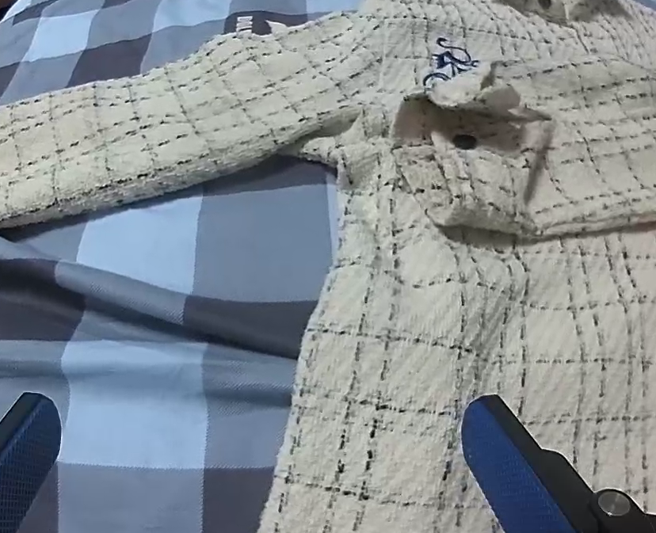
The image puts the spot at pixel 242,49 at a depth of 371 millimeters.
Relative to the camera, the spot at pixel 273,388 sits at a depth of 234 millimeters.
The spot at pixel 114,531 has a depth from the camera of 197 millimeters.
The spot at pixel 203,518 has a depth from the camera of 204 millimeters.
